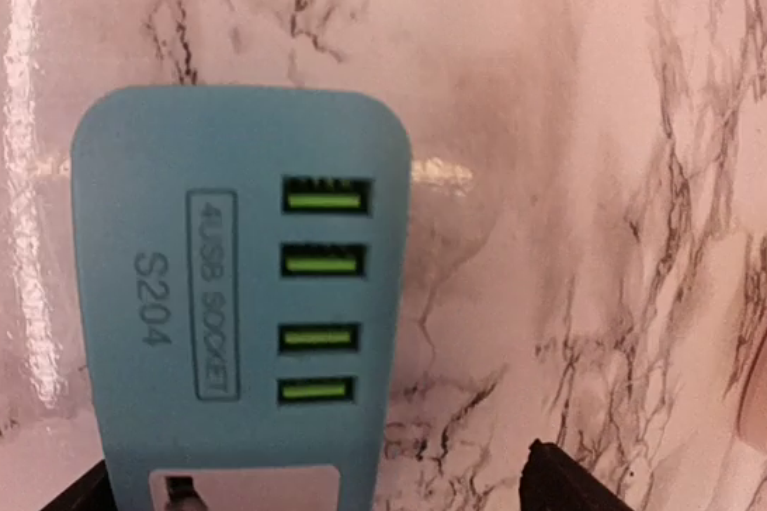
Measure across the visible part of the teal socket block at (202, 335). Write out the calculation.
Physical size: about 4.5 cm
Edge pixels: (84, 335), (394, 335)
Apparent size = 394 - 84 = 310 px
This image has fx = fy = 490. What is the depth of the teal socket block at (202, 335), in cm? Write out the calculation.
Distance from the camera = focal length * physical size / apparent size = 490 * 4.5 / 310 = 7.1 cm
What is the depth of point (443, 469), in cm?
12.3
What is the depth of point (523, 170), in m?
0.105
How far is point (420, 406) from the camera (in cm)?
11.6
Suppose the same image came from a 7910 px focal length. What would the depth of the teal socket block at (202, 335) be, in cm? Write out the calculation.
Distance from the camera = focal length * physical size / apparent size = 7910 * 4.5 / 310 = 114.8 cm
